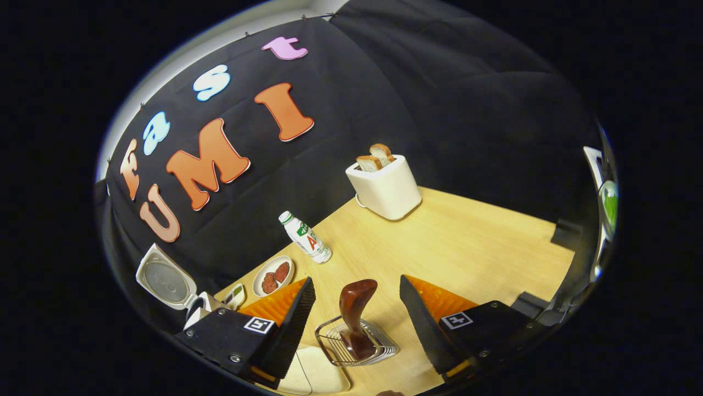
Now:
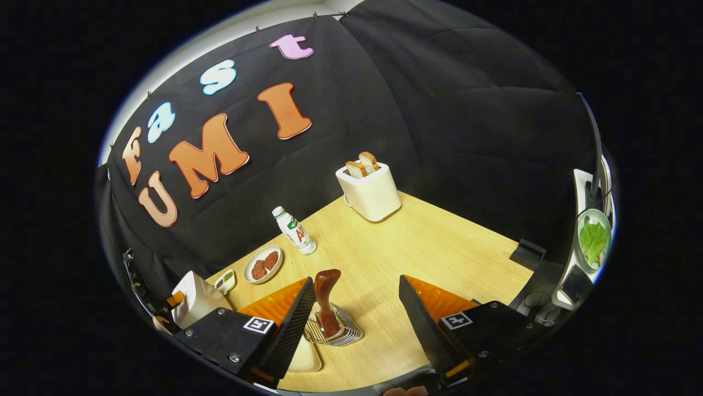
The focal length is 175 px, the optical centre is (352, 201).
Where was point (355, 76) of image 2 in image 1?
[352, 73]
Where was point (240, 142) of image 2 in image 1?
[240, 148]
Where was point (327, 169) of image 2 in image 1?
[335, 169]
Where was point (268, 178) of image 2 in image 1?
[272, 183]
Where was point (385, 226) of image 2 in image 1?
[408, 223]
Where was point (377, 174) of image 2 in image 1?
[393, 166]
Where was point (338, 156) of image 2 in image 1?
[345, 155]
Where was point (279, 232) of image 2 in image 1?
[289, 241]
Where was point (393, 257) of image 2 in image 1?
[422, 257]
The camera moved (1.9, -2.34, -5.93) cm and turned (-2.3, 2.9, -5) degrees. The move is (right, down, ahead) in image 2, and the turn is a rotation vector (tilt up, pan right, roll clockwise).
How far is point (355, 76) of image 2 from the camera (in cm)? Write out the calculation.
In image 1: (352, 73)
Lens distortion: too large to triangulate
Estimated depth ≈ 66.3 cm
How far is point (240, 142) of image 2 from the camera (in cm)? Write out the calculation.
In image 1: (240, 148)
Lens distortion: too large to triangulate
Estimated depth ≈ 59.7 cm
